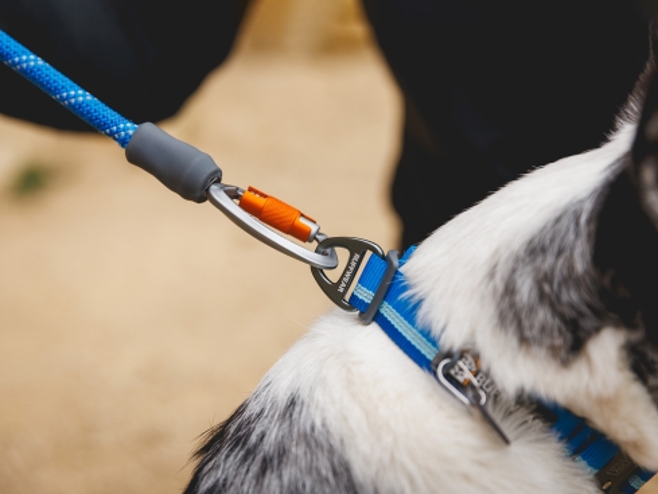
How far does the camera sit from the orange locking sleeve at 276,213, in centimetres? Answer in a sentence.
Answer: From the look of it, the orange locking sleeve at 276,213 is 41.5 cm from the camera.
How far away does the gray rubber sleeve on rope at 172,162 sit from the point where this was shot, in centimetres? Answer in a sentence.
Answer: Measured from the camera, the gray rubber sleeve on rope at 172,162 is 42.5 cm away.
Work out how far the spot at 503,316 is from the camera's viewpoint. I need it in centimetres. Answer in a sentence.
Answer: The spot at 503,316 sits 36.5 cm from the camera.
